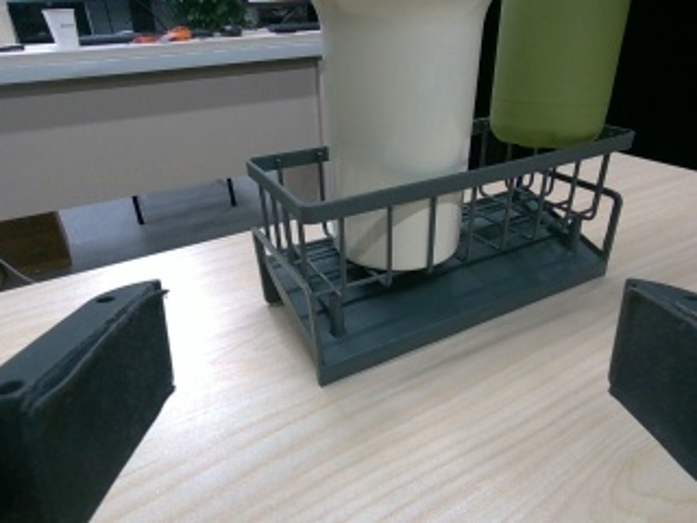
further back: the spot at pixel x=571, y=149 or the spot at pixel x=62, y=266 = spot at pixel x=62, y=266
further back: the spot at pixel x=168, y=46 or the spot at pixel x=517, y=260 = spot at pixel x=168, y=46
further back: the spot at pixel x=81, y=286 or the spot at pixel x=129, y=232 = spot at pixel x=129, y=232
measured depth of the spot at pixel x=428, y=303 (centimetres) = 28.3
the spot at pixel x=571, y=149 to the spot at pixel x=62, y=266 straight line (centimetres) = 188.1
